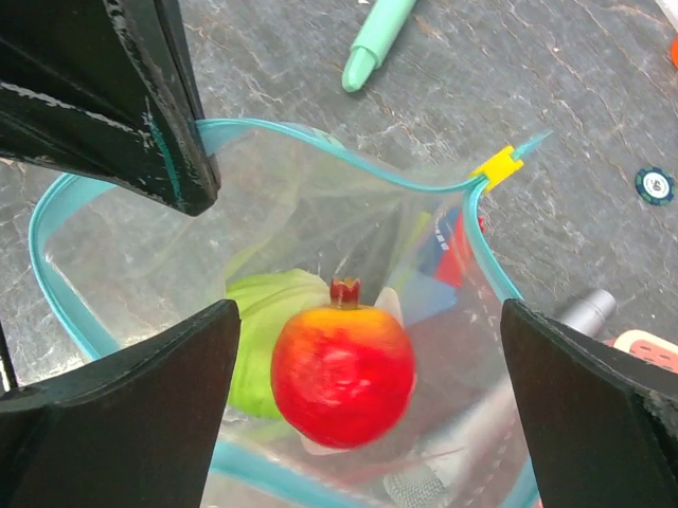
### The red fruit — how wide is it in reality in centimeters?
7.2cm

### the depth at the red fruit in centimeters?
20.9cm

